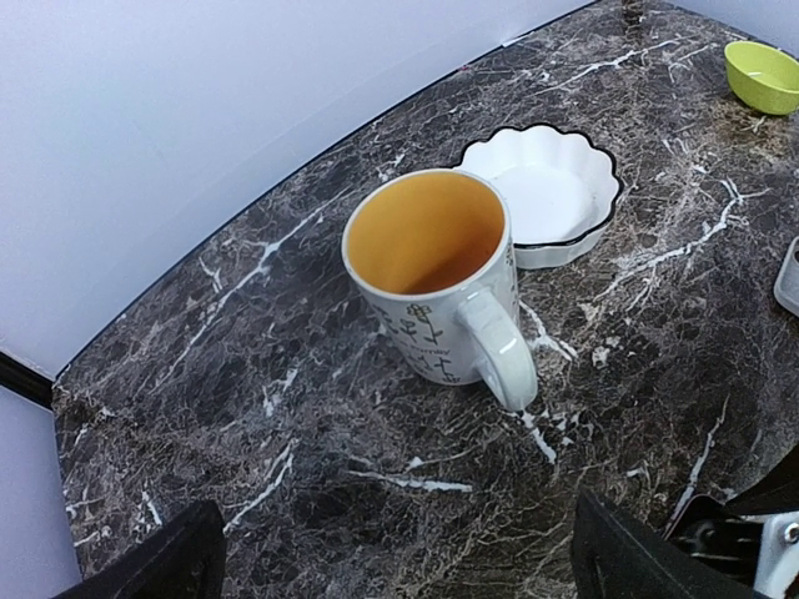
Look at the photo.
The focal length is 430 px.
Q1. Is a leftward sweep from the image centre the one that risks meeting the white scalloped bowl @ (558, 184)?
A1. no

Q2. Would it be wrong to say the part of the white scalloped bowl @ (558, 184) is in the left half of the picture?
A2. yes

